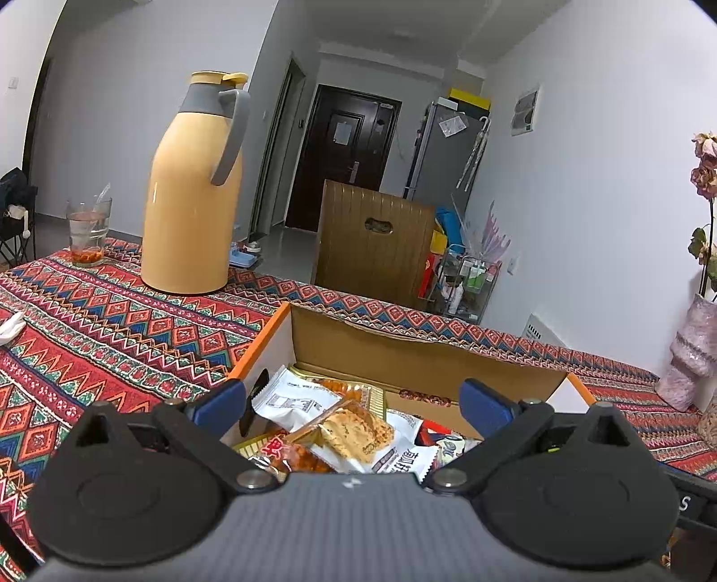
i need the depth for the yellow thermos at 193,188
Round it.
Answer:
37cm
Quick one: depth of the point at 445,109? Round it.
Answer:
252cm
I'd like the distance from the camera to the point at 185,427. Round it.
Answer:
8cm
How far are the point at 329,182 and the orange-rimmed cardboard box at 403,344 from each other? Round it.
Answer:
80cm
